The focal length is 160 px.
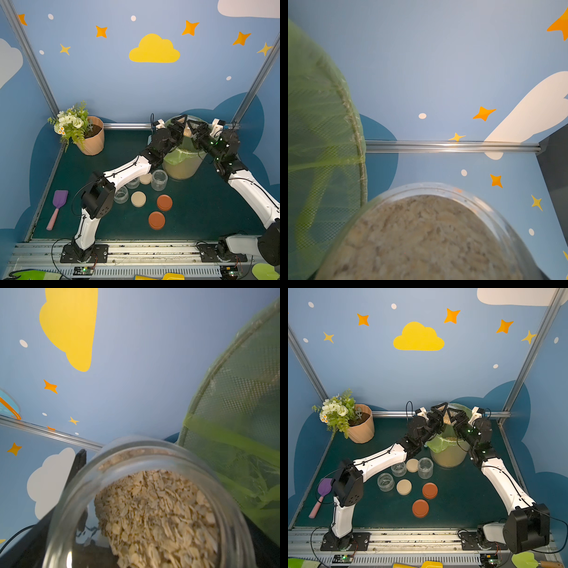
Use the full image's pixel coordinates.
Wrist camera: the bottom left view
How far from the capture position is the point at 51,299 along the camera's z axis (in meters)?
0.329

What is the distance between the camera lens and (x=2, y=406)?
68.3 cm

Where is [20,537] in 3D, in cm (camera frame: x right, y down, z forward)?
(-47.1, 39.9, 63.4)

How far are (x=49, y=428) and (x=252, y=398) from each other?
83.1cm

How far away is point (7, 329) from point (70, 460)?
1.850 feet

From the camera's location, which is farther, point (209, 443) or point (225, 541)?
point (209, 443)

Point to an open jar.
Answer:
(146, 457)

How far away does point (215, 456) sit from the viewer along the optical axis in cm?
23.3

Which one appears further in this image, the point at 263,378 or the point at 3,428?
the point at 3,428

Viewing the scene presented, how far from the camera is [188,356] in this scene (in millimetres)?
391

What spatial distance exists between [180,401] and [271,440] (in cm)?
30.9

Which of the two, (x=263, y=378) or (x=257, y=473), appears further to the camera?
(x=257, y=473)

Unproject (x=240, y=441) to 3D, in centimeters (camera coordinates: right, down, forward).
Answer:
(14.4, 1.8, 22.9)

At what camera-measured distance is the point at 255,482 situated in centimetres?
22.4

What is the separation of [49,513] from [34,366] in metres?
0.542

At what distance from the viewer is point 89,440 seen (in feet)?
2.686

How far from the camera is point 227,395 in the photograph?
8.32 inches

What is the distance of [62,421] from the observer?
706 millimetres

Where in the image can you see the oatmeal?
(155, 511)
